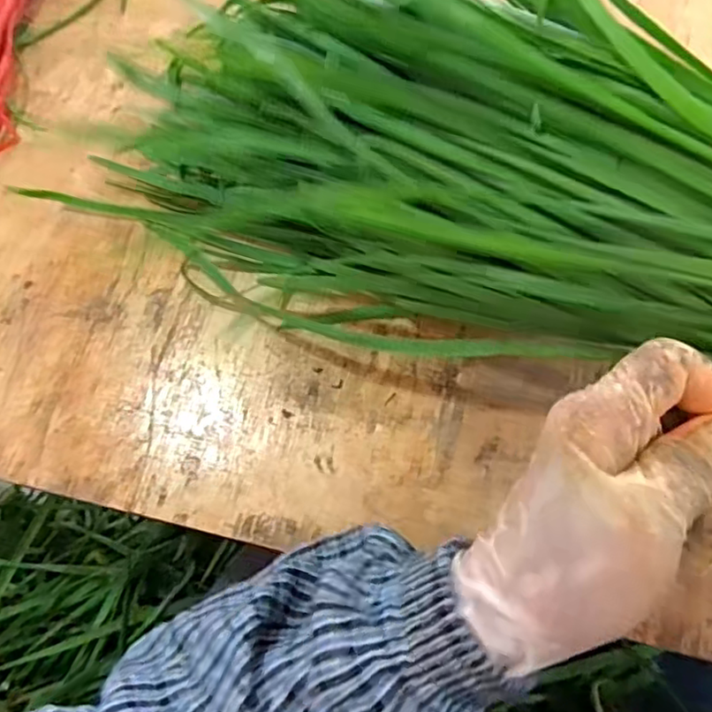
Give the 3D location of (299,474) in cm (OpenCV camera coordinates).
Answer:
(-3.0, 6.0, 33.3)

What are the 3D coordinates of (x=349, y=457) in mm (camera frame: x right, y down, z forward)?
(-3, 51, 335)

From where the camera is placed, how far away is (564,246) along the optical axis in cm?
25.2

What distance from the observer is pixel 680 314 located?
0.243m

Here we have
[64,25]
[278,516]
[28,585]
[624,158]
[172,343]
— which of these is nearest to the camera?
[624,158]

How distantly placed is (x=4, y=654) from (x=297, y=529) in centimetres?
34.1

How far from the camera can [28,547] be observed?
22.59 inches

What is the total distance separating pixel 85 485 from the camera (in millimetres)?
340

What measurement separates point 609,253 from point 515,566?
126mm

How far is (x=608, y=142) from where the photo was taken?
0.246 metres

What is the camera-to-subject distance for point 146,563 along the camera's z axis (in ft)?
1.790

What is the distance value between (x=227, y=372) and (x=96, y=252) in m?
0.124

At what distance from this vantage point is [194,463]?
33.9cm

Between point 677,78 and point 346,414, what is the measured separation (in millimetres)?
223

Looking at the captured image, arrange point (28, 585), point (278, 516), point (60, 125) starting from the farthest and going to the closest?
point (28, 585), point (60, 125), point (278, 516)

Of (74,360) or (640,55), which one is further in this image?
(74,360)

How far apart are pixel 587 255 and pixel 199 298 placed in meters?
0.227

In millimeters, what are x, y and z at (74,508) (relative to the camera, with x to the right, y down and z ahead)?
(-263, 138, 601)

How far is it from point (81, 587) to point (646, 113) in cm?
54.0

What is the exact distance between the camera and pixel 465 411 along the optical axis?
33.8 cm

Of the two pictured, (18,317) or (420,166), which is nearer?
(420,166)

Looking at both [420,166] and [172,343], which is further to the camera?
[172,343]

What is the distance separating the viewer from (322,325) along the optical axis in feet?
1.188
